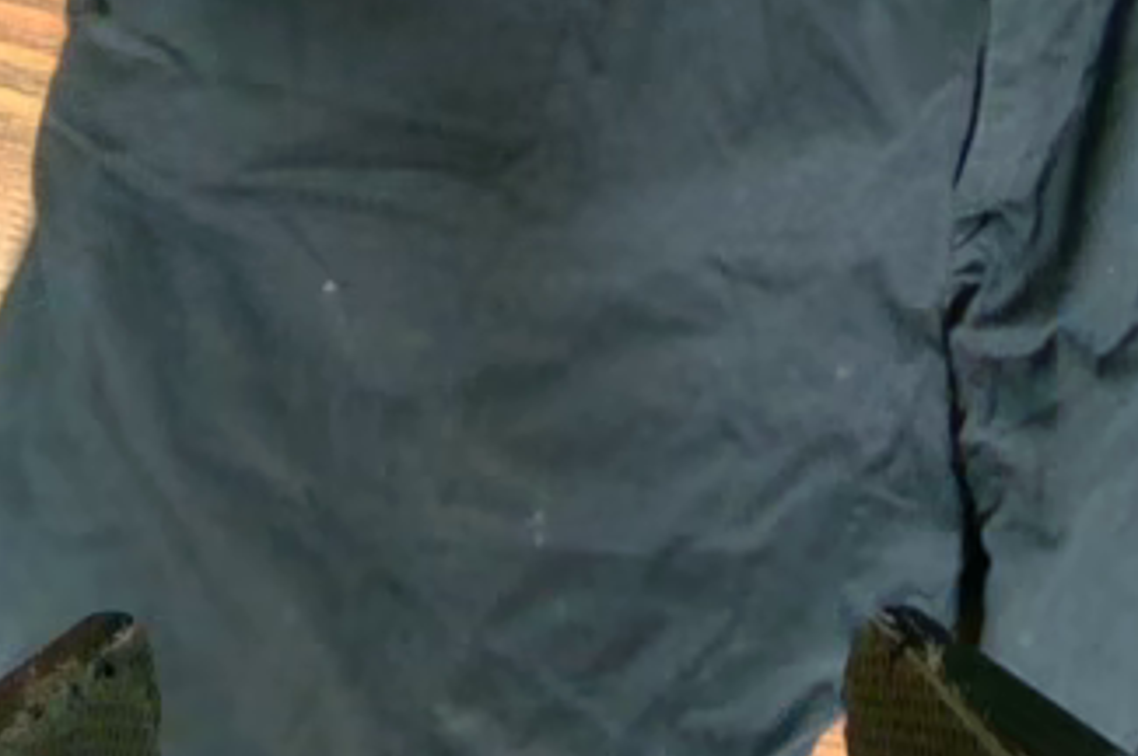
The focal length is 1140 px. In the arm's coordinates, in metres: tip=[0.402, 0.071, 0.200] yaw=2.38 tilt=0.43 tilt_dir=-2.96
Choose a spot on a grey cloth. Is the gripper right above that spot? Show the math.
Grey cloth: at (828, 155)
Spot straight below the gripper: (291, 309)
Error right in the picture ~ 0.153 m
Error up in the picture ~ 0.041 m
Picture right, in the arm's axes = (cos(yaw), sin(yaw)) = (cos(2.38), sin(2.38)) = (-0.724, 0.690)
Picture up, in the arm's axes = (-sin(yaw), cos(yaw)) = (-0.690, -0.724)
Move = error right * picture right + error up * picture up = 0.153 * (-0.724, 0.690) + 0.041 * (-0.690, -0.724) = (-0.139, 0.076) m
Goal = tip + move = (0.402, 0.071) + (-0.139, 0.076) = (0.263, 0.147) m
Distance to move = sqrt((-0.139)**2 + 0.076**2) = 0.158 m
Lined up (within 0.02 m)? 0.158 >= 0.02, so no
